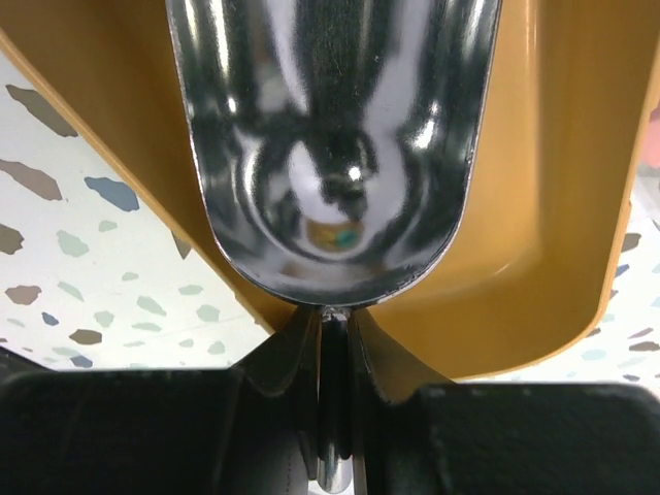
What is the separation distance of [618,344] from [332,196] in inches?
8.72

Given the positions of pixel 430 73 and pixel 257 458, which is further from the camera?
pixel 430 73

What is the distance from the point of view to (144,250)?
0.16 metres

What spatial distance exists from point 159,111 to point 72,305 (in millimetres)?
135

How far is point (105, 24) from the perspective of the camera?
90 millimetres

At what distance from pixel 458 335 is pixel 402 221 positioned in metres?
0.08

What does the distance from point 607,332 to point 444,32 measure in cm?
20.9

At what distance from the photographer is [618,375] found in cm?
26.6

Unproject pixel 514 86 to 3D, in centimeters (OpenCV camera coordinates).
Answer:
(5.0, -4.8, 11.4)

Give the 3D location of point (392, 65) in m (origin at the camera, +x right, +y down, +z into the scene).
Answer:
(0.011, -0.040, 0.085)

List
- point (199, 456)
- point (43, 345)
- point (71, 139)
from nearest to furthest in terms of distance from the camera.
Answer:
point (199, 456), point (71, 139), point (43, 345)

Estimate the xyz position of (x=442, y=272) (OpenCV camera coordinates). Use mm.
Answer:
(44, 8, 172)

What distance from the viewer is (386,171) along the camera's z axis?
99 millimetres

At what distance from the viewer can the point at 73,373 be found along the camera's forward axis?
0.04 meters

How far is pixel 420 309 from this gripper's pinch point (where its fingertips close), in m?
0.05

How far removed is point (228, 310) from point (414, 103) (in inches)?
5.61

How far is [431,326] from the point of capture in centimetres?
17.0

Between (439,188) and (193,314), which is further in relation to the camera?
(193,314)

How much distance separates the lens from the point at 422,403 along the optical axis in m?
0.03

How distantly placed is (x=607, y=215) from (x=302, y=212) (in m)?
0.08

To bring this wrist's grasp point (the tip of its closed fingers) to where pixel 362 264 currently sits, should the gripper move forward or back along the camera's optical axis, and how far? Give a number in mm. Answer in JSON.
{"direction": "back", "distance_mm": 39}

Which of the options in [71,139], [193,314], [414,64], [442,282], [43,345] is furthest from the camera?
[43,345]

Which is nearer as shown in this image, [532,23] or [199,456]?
[199,456]

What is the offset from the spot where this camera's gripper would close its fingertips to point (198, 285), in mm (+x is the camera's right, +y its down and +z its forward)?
(-61, -4, 32)

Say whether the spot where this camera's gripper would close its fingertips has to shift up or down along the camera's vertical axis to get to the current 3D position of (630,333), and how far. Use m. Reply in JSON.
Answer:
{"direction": "down", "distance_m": 0.026}

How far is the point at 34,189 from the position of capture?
0.14 metres

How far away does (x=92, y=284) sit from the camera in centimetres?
17.9
